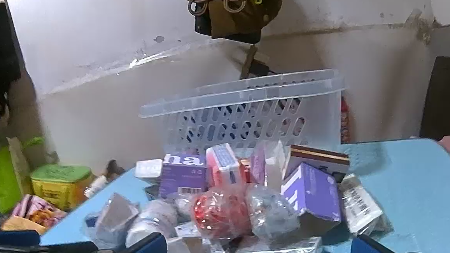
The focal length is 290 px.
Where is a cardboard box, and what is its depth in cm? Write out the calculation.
Pixel: (311, 191)
Edge pixels: (298, 166), (330, 229)
Span in the image = √((330 - 298)² + (229 - 166)²) = 71 px
True span ≈ 6.2 cm
Depth = focal length · true span / span in the image = 290 · 6.2 / 71 = 25.3 cm
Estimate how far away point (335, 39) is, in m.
1.06
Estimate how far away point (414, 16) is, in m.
1.04
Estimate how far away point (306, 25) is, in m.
1.03
